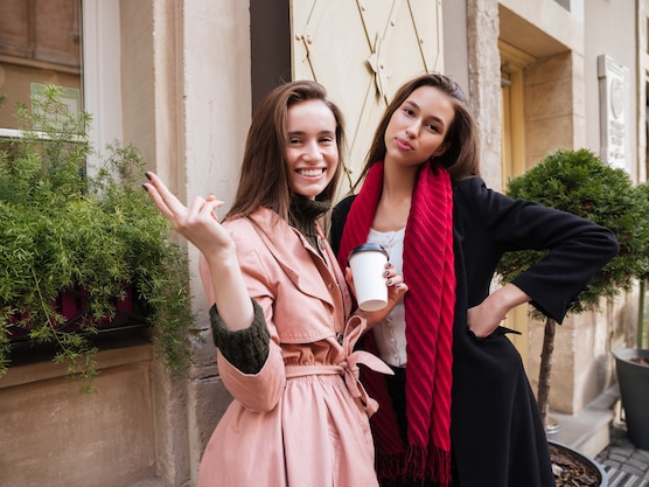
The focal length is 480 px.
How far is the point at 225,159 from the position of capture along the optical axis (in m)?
2.03

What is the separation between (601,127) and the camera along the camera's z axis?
203 inches

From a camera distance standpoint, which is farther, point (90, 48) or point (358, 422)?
point (90, 48)

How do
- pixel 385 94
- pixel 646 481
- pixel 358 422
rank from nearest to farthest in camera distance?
1. pixel 358 422
2. pixel 385 94
3. pixel 646 481

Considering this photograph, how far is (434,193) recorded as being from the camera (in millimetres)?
1690

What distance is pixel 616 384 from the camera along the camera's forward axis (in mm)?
5301

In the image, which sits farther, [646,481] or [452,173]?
[646,481]

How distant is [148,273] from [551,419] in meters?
3.68

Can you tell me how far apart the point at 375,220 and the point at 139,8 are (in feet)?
4.19

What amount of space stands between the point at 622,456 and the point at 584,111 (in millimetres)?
3177

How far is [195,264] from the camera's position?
1891 millimetres

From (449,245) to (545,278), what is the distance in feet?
1.02

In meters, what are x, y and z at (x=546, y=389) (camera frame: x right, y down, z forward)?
(1.32, 0.87, 2.91)

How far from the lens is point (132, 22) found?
199 centimetres

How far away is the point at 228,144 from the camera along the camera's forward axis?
2035 millimetres

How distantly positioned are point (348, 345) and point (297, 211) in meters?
0.42

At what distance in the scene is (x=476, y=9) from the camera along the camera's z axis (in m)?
3.33

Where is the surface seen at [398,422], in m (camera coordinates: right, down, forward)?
(0.26, 0.64, 1.74)

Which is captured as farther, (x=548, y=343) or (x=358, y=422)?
(x=548, y=343)

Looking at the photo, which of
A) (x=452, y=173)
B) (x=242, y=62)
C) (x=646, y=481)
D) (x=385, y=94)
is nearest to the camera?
(x=452, y=173)

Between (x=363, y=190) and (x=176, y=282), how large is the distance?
758 millimetres

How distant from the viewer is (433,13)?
2.88 m

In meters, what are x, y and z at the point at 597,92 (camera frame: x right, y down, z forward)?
(2.86, -1.58, 5.15)
